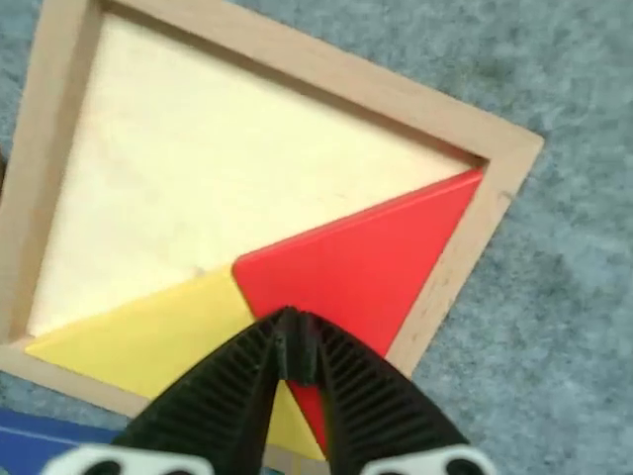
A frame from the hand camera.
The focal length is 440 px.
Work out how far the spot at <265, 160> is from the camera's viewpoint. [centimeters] The spot at <265, 160> appears at a camera distance of 11.6 centimeters.
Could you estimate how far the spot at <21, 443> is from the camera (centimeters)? Looking through the camera, the spot at <21, 443> is about 14.0 centimeters away.
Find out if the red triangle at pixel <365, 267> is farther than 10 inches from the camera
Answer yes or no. no
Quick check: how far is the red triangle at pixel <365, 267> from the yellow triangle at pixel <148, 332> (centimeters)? The distance of the red triangle at pixel <365, 267> from the yellow triangle at pixel <148, 332> is about 6.3 centimeters.
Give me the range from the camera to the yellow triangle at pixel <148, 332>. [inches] The estimated depth of the yellow triangle at pixel <148, 332> from the camera is 4.9 inches.
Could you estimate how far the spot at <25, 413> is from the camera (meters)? The distance between the lens and the spot at <25, 413> is 0.147 meters.
